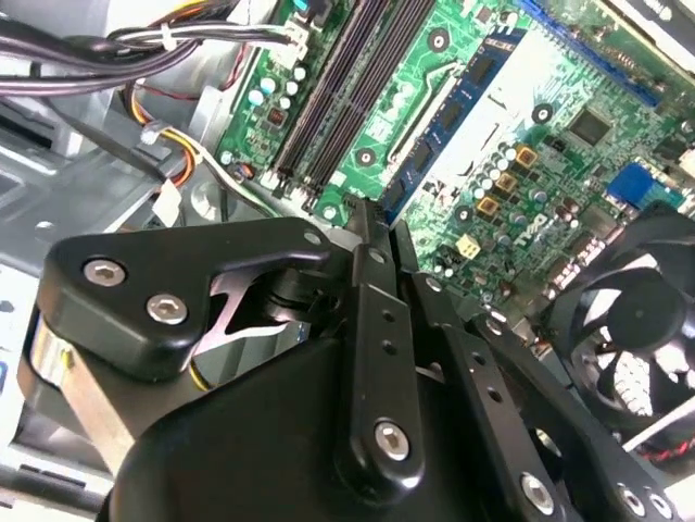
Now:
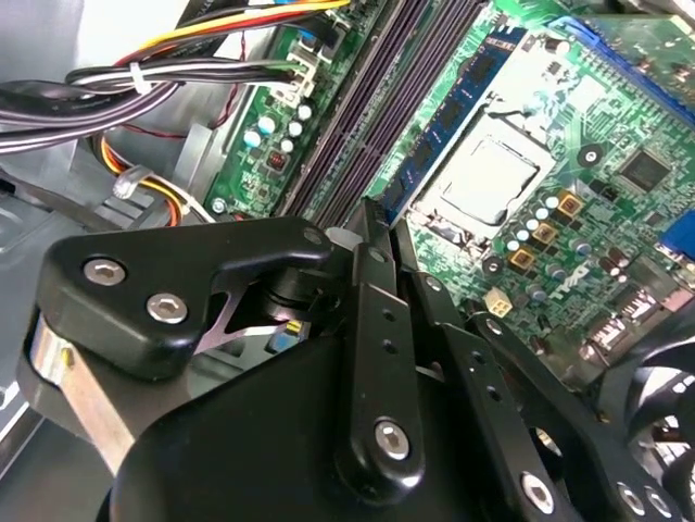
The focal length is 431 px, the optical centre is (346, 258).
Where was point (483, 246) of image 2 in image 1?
[454, 195]
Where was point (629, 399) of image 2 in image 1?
[575, 321]
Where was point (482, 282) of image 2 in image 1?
[455, 229]
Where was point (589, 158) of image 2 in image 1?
[541, 116]
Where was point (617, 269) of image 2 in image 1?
[570, 214]
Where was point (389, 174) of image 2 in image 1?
[371, 130]
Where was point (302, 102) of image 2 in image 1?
[297, 64]
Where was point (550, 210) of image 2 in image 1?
[509, 162]
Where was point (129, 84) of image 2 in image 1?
[159, 40]
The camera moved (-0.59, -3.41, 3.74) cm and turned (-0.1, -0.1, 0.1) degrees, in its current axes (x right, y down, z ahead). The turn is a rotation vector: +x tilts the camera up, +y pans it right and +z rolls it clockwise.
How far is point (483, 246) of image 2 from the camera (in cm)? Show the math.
Same point in image 1: (454, 195)
Lens distortion: small
Corrected for the turn = (454, 195) rotated by (0.1, 0.1, -0.1) degrees = (455, 194)
Parallax in y = 194 - 246 = -52 px
Pixels from centre = 194 - 258 = -64 px
Depth = (focal length * move down - pixels from centre * move ahead) / parallax = (431 * (-3.41) - (-64) * 3.74) / (-52) = (-1469.71 - (-239.36)) / (-52) = -1230.35 / (-52) = 23.7 cm
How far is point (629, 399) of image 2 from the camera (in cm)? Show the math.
Same point in image 1: (575, 321)
Lens distortion: small
Corrected for the turn = (575, 321) rotated by (0.1, 0.1, -0.1) degrees = (576, 320)
Parallax in y = 320 - 399 = -79 px
Pixels from centre = 320 - 258 = 62 px
Depth = (focal length * move down - pixels from centre * move ahead) / parallax = (431 * (-3.41) - 62 * 3.74) / (-79) = (-1469.71 - 231.88) / (-79) = -1701.59 / (-79) = 21.5 cm
